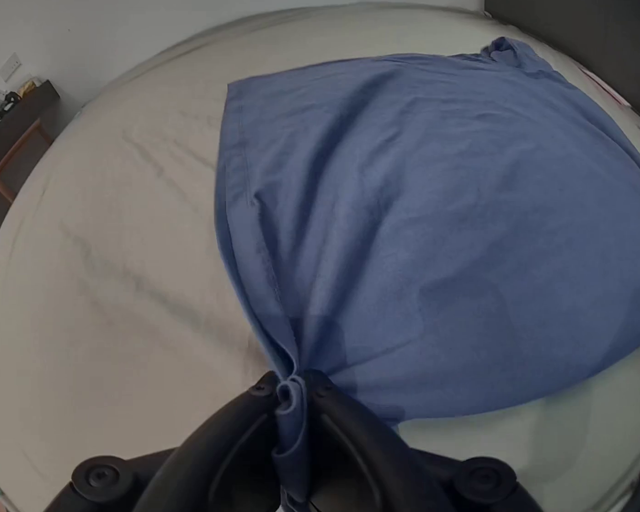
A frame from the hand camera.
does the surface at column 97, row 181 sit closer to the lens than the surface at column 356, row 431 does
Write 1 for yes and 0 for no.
0
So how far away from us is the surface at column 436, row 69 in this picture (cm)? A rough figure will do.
Around 29 centimeters.
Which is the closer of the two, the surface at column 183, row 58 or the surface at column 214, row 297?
The surface at column 214, row 297.
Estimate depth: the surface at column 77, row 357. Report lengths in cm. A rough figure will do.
Around 14 centimeters.
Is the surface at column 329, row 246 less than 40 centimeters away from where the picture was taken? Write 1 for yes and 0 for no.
1
